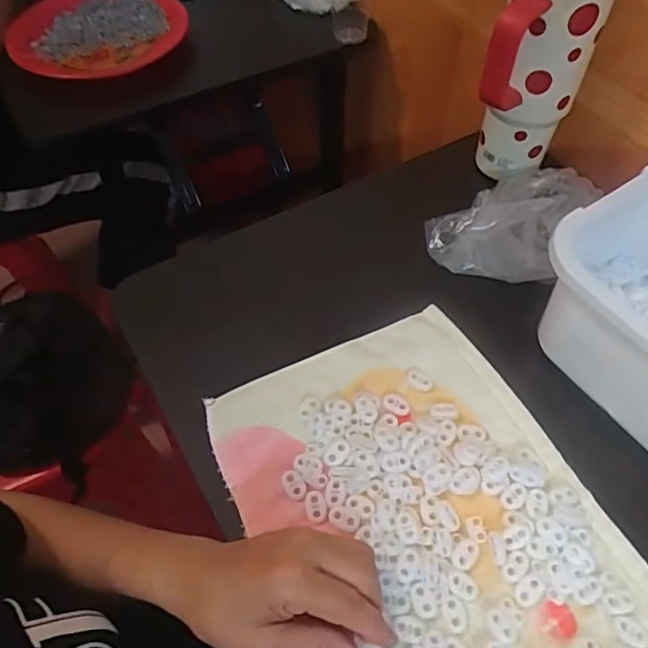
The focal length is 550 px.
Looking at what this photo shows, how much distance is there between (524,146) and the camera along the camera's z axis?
1.888ft

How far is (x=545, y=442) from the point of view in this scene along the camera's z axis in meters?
0.430

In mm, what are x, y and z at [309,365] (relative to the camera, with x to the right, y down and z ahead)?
(-12, 36, 473)

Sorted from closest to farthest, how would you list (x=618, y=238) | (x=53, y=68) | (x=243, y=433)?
1. (x=243, y=433)
2. (x=618, y=238)
3. (x=53, y=68)

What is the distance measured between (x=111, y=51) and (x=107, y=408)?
49.2 cm

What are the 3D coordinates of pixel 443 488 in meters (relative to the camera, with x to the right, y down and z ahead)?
(0.087, 0.120, 0.397)

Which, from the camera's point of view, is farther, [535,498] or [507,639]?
[535,498]

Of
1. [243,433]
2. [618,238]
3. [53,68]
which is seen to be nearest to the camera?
[243,433]

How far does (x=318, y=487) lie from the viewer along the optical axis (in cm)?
40.8

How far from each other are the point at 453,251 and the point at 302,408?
0.587ft

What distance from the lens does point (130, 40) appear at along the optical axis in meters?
0.820

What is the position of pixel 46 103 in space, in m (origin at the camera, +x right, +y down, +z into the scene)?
(-0.374, -0.297, 0.762)

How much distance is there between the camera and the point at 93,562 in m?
0.382

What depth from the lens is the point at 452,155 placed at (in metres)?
0.623

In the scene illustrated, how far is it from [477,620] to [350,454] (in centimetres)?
13.8

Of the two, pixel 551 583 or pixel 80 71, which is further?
pixel 80 71

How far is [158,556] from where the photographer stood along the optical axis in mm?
373

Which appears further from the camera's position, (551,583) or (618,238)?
(618,238)

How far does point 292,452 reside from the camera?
42.7 cm

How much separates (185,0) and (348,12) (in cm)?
27.9

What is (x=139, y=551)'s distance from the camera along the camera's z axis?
1.246 feet

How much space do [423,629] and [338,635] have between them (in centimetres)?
5.9

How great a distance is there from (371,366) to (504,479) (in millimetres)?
138
